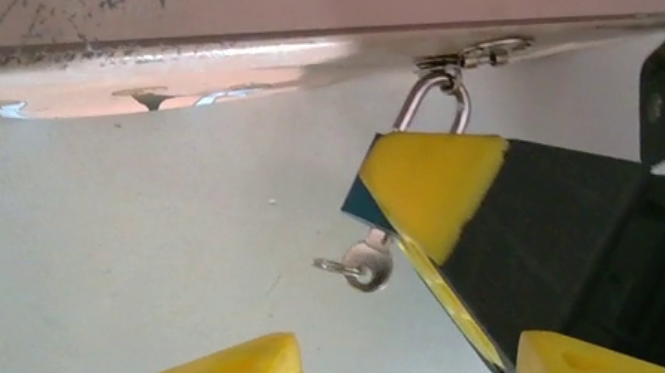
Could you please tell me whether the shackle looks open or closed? Closed
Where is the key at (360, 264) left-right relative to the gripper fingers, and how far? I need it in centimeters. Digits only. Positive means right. -1.6
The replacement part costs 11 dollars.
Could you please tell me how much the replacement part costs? 11 dollars
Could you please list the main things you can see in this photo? Padlock, key, metal latch, gripper parts
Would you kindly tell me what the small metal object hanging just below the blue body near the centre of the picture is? It is a silver key with a ring attached to it.
